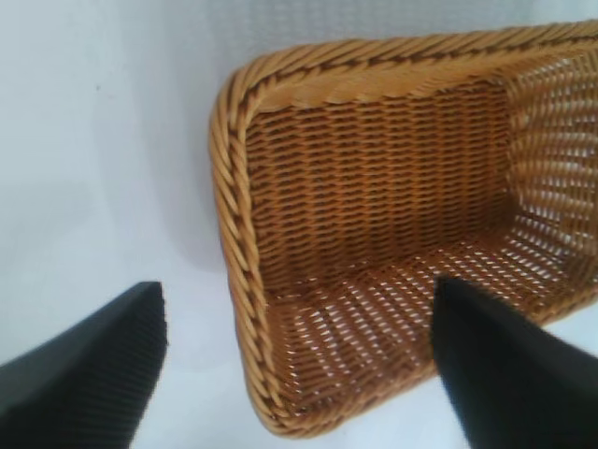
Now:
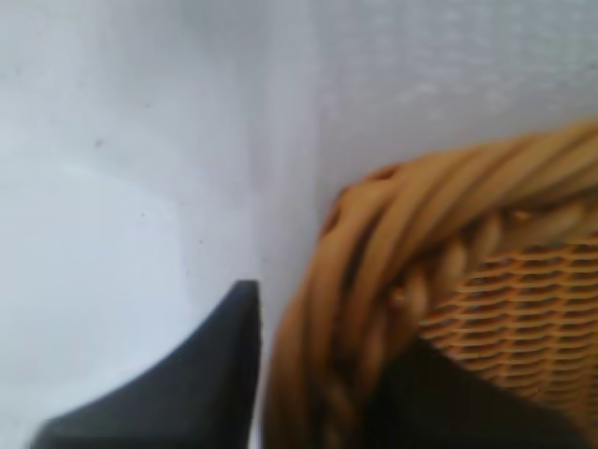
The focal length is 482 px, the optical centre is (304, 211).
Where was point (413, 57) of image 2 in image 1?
[266, 33]
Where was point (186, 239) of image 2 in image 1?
[144, 142]
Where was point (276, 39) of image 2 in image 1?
[188, 23]
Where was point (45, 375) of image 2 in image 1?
[61, 230]
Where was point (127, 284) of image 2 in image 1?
[110, 170]
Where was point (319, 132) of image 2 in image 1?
[217, 76]
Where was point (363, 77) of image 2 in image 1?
[239, 44]
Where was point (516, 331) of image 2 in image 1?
[344, 193]
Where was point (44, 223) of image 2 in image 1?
[60, 131]
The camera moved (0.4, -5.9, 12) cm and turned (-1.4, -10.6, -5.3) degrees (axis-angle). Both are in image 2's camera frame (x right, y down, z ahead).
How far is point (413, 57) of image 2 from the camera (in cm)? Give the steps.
In image 1: (266, 33)
Lens distortion: small
Corrected for the turn = (266, 33) rotated by (1.4, 10.6, 5.3) degrees = (373, 20)
Shift in x = 373 - 413 = -40 px
Pixels from centre = 373 - 304 = 69 px
Depth = (focal length · move right - pixels from centre · move ahead) / shift = (482 · 0.4 - 69 · 12) / (-40) = (192.8 - 828) / (-40) = -635.2 / (-40) = 15.9 cm
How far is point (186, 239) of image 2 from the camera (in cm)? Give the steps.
In image 1: (144, 142)
Lens distortion: small
Corrected for the turn = (144, 142) rotated by (1.4, 10.6, 5.3) degrees = (245, 123)
Shift in y = 123 - 239 = -116 px
Pixels from centre = 123 - 211 = -88 px
Depth = (focal length · move down - pixels from centre · move ahead) / shift = (482 · (-5.9) - (-88) · 12) / (-116) = (-2843.8 - (-1056)) / (-116) = -1787.8 / (-116) = 15.4 cm
